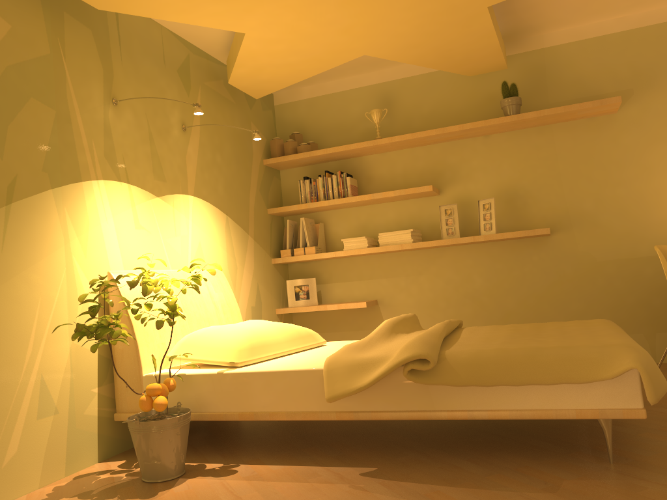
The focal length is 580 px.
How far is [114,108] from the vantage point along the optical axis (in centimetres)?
306

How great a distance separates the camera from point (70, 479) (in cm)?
247

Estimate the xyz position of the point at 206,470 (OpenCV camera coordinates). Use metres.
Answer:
(-0.53, 0.92, 2.42)

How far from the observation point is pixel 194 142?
373 cm

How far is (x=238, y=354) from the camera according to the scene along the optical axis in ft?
8.80

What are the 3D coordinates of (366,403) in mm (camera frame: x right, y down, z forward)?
(133, 619, 2332)

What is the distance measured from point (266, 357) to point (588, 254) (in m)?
2.51

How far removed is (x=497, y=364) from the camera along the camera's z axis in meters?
2.12

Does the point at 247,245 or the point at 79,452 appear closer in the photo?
the point at 79,452

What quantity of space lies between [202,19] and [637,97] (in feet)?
9.67

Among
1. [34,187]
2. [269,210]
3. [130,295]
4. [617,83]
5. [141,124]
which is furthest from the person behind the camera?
[269,210]

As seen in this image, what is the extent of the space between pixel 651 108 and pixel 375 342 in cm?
273

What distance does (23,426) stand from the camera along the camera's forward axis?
7.67 ft

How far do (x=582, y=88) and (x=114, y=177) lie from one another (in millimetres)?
3201

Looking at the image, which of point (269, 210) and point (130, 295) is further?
point (269, 210)

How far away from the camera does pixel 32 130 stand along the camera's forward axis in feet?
8.33

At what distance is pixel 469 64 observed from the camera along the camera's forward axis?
157 inches

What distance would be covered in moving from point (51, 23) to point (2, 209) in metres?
0.96

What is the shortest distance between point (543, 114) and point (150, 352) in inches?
115

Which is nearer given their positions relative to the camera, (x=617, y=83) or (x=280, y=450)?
(x=280, y=450)

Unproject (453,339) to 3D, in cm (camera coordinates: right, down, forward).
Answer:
(55, 41, 267)

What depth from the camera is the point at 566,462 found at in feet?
6.95

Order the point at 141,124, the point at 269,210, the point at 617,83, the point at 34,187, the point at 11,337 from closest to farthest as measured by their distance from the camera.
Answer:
the point at 11,337 < the point at 34,187 < the point at 141,124 < the point at 617,83 < the point at 269,210
